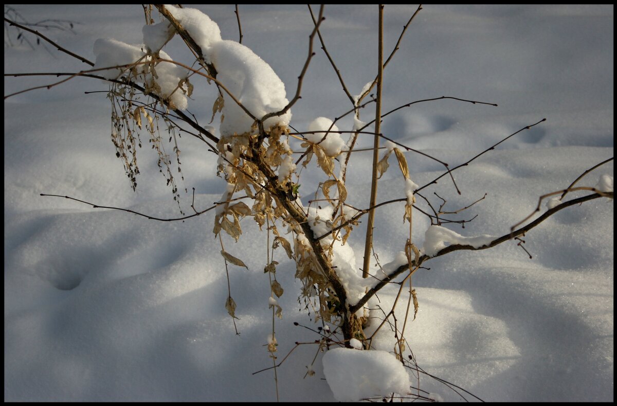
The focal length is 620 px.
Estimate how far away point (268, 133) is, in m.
0.94
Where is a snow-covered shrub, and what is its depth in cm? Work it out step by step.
Position in the image: (277, 186)
Opposite edges: (111, 38), (414, 360)
Size in the image = √((414 − 111)² + (360 − 38)²) = 442 px
Physical size ≈ 74.7 cm
Distance = focal length × physical size / size in the image = 620 × 74.7 / 442 = 104.8 cm
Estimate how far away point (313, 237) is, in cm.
108.8
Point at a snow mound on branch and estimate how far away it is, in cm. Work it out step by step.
Position in the image: (247, 87)
Opposite edges: (224, 40), (267, 129)
Size in the image = √((267 − 224)² + (129 − 40)²) = 99 px
Physical size ≈ 15.7 cm
Distance = focal length × physical size / size in the image = 620 × 15.7 / 99 = 98.3 cm
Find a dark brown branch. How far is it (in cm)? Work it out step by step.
Position in the image: (471, 247)
Opposite edges: (349, 306), (612, 192)
Size in the image = √((612 − 349)² + (306 − 192)²) = 287 px
Physical size ≈ 46.6 cm
Distance = focal length × physical size / size in the image = 620 × 46.6 / 287 = 100.7 cm
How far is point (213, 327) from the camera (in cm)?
140.4
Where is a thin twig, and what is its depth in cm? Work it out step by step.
Position in the image: (375, 143)
Opposite edges: (366, 276), (382, 4)
Size in the image = √((382 − 366)² + (276 − 4)²) = 272 px
Physical size ≈ 47.9 cm
Distance = focal length × physical size / size in the image = 620 × 47.9 / 272 = 109.2 cm
